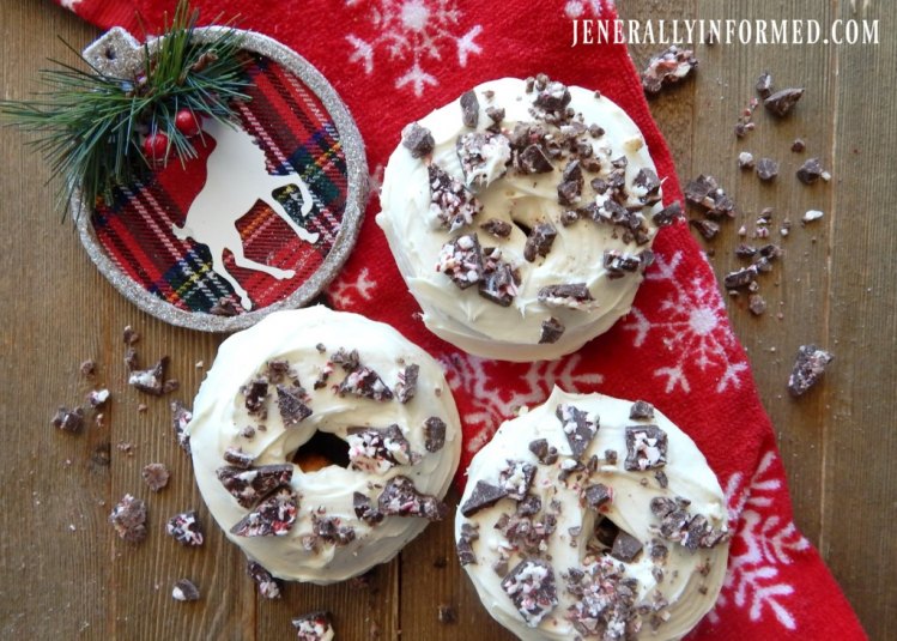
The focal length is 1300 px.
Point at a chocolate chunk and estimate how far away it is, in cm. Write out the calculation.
Position in the image: (253, 482)
Endpoints: (222, 484), (291, 476)
Apparent size = sqrt((291 - 222)**2 + (484 - 476)**2) = 69 px
Physical size ~ 2.0 cm
Distance from the camera = focal length * physical size / apparent size = 1300 * 2.0 / 69 = 37.7 cm
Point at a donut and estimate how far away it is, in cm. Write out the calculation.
Position in the image: (522, 216)
Endpoints: (443, 338), (601, 96)
Apparent size = sqrt((601 - 443)**2 + (338 - 96)**2) = 289 px
Physical size ~ 8.3 cm
Distance from the camera = focal length * physical size / apparent size = 1300 * 8.3 / 289 = 37.3 cm
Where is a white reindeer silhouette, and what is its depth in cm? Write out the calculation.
Position in the image: (236, 200)
Endpoints: (234, 126), (246, 308)
Apparent size = sqrt((246 - 234)**2 + (308 - 126)**2) = 182 px
Physical size ~ 5.7 cm
Distance from the camera = focal length * physical size / apparent size = 1300 * 5.7 / 182 = 40.7 cm
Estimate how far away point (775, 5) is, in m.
0.405
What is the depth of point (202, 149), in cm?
40.2
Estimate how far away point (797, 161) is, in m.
0.405
